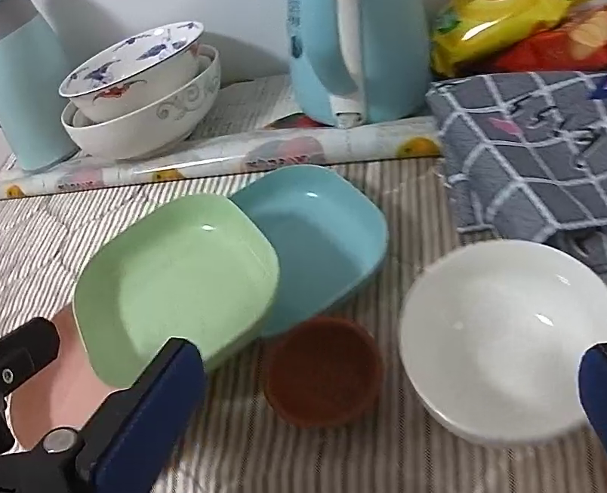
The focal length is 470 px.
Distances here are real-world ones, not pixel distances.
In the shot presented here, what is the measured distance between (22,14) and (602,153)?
0.630 metres

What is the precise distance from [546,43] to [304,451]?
39.1 cm

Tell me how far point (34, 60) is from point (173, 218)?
1.079ft

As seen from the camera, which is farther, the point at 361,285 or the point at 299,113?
the point at 299,113

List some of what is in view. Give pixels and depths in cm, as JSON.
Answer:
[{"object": "white bowl", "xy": [509, 342], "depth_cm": 25.2}, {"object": "blue kettle", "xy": [358, 17], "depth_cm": 35.4}, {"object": "small brown bowl", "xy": [325, 368], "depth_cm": 27.7}, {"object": "checked cloth", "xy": [592, 161], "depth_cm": 30.0}]

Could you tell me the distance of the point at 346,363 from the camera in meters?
0.274

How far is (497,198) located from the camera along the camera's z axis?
282 mm

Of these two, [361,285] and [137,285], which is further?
[137,285]

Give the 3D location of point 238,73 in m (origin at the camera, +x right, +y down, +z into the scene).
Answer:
(-0.091, -0.221, 0.573)

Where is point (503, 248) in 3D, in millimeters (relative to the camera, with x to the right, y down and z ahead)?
(116, 2, 253)

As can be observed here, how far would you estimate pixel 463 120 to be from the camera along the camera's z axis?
12.64 inches

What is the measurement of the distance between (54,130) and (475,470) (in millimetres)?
573

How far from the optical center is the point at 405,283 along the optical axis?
0.321 meters

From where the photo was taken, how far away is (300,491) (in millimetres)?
246

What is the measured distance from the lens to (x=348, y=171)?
0.410m

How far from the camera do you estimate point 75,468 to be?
73 millimetres

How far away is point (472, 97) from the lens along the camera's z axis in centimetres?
33.7
